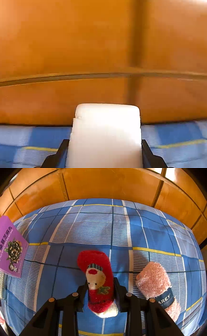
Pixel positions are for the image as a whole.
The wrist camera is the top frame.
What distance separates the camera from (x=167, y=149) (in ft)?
1.05

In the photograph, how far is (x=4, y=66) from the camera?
27.4 centimetres

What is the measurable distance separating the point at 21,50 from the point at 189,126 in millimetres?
482

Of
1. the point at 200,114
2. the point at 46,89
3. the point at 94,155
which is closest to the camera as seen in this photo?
the point at 94,155

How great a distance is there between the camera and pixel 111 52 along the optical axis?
0.28 metres

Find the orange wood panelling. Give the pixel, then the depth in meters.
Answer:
[105,20], 0.239 meters

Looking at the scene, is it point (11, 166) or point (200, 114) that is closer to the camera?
point (11, 166)

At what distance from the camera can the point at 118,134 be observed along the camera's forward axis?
0.350 ft

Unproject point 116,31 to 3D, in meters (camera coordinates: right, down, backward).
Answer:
(0.023, -0.096, -0.252)

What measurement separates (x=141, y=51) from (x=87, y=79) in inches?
4.96

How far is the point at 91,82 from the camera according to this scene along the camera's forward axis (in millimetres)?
317

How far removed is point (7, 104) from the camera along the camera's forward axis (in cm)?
34.1

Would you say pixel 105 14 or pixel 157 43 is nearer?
pixel 105 14

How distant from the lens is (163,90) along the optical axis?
0.34 meters

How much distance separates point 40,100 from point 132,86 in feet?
0.73

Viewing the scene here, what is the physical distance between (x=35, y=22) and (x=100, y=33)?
0.12 m

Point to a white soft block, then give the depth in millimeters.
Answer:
(104, 164), 91 millimeters

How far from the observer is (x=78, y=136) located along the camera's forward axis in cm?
10.6

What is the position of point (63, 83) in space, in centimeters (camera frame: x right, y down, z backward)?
(-8.8, -0.3, -31.3)
